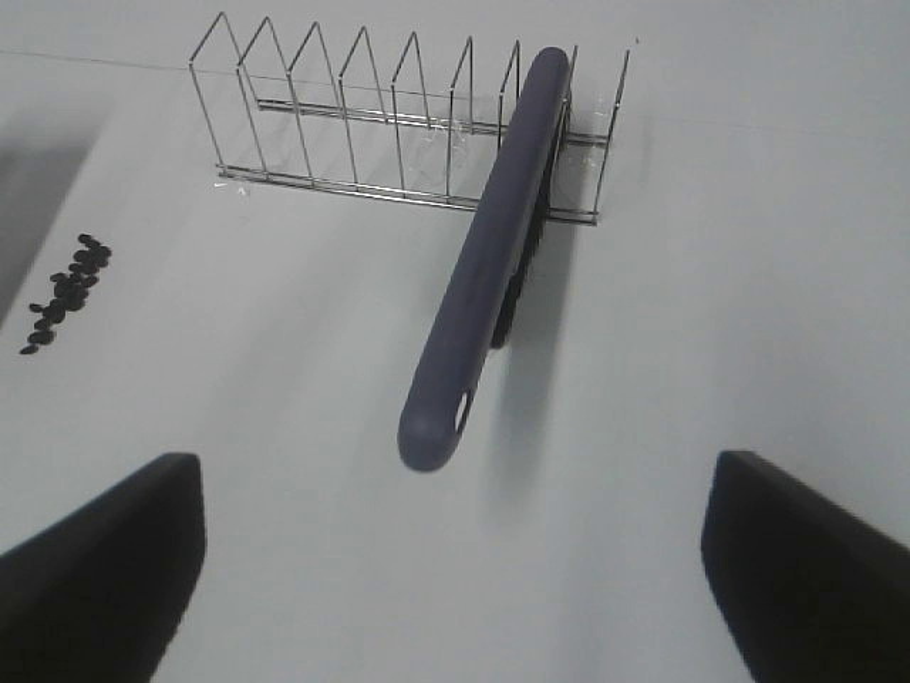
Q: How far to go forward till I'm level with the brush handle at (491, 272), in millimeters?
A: About 251 millimeters
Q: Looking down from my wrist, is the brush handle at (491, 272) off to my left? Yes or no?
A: No
